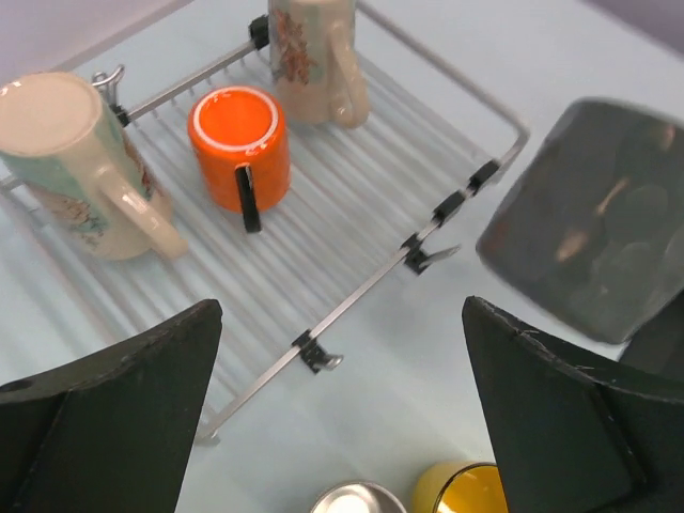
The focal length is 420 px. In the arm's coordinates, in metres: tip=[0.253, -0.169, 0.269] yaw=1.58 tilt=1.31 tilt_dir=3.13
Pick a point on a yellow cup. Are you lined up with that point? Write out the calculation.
Yellow cup: at (452, 486)
Going straight down, the gripper lands at: (323, 394)
Gap right in the image ~ 0.092 m
Gap up in the image ~ -0.071 m
Image right, in the arm's axes = (cos(yaw), sin(yaw)) = (cos(1.58), sin(1.58)) = (-0.009, 1.000)
Image up, in the arm's axes = (-sin(yaw), cos(yaw)) = (-1.000, -0.009)
Move = gap right * image right + gap up * image up = 0.092 * (-0.009, 1.000) + (-0.071) * (-1.000, -0.009) = (0.070, 0.093) m
New position = tip + move = (0.253, -0.169) + (0.070, 0.093) = (0.323, -0.076) m
Length of the move = sqrt(0.070**2 + 0.093**2) = 0.116 m
Lined up (within 0.02 m)? 0.116 >= 0.02, so no
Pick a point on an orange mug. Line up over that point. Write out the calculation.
Orange mug: at (236, 123)
Going straight down, the gripper lands at: (323, 394)
Gap right in the image ~ -0.078 m
Gap up in the image ~ 0.200 m
Image right, in the arm's axes = (cos(yaw), sin(yaw)) = (cos(1.58), sin(1.58)) = (-0.009, 1.000)
Image up, in the arm's axes = (-sin(yaw), cos(yaw)) = (-1.000, -0.009)
Move = gap right * image right + gap up * image up = -0.078 * (-0.009, 1.000) + 0.200 * (-1.000, -0.009) = (-0.199, -0.080) m
New position = tip + move = (0.253, -0.169) + (-0.199, -0.080) = (0.054, -0.249) m
Length of the move = sqrt((-0.199)**2 + (-0.080)**2) = 0.214 m
Already lined up (within 0.02 m)? 0.214 >= 0.02, so no
